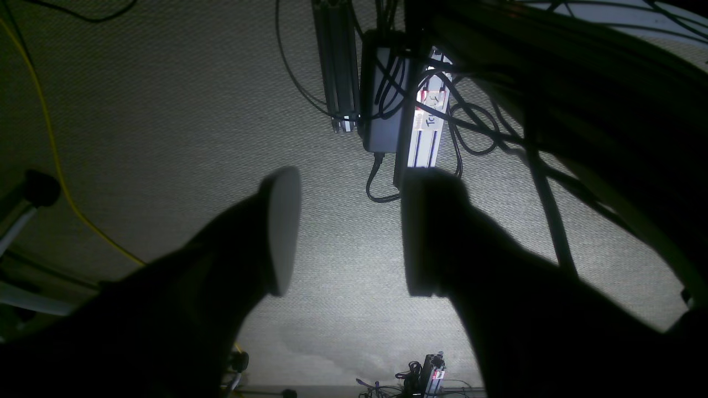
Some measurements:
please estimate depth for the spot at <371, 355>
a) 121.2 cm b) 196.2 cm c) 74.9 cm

a)

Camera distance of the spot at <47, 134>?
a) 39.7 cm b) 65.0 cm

b)

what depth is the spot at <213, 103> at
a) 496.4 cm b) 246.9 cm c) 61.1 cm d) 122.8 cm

c)

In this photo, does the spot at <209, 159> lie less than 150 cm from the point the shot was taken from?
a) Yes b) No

a)

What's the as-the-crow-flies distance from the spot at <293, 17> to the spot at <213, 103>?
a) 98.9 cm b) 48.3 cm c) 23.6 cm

c)

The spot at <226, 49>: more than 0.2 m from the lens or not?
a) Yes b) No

a)

